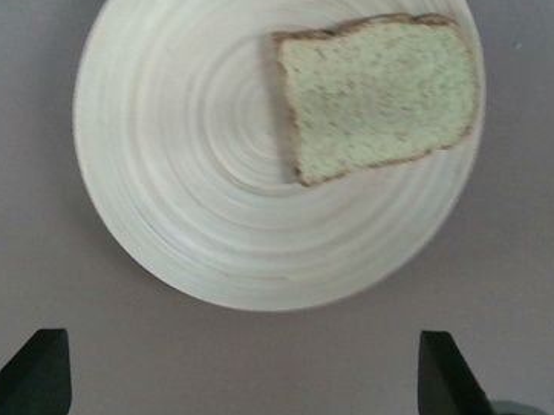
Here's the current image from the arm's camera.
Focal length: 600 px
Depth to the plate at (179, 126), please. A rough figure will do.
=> 17 in.
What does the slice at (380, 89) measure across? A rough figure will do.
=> 6 in.
